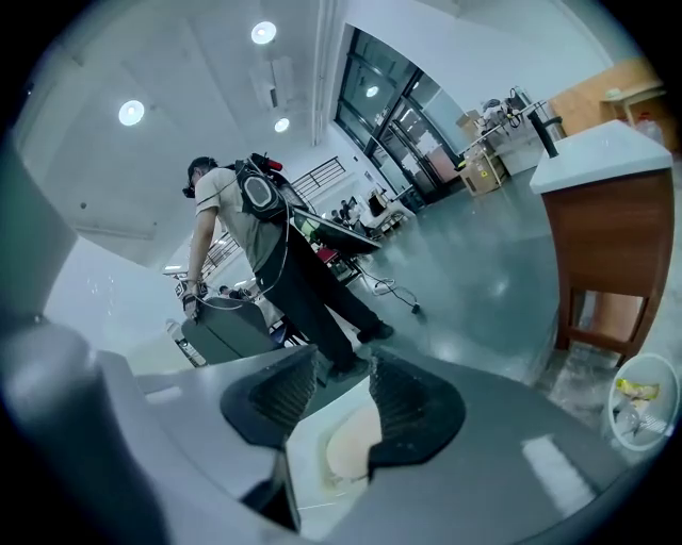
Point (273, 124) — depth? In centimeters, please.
Roughly 431.9 cm.

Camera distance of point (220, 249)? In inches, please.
Roughly 214.3 in.

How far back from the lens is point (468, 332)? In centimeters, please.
Roughly 61.8 cm.

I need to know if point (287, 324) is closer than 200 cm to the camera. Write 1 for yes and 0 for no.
1

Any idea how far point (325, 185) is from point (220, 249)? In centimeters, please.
Roughly 491.0 cm.

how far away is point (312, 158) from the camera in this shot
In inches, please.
Roughly 225.0 in.

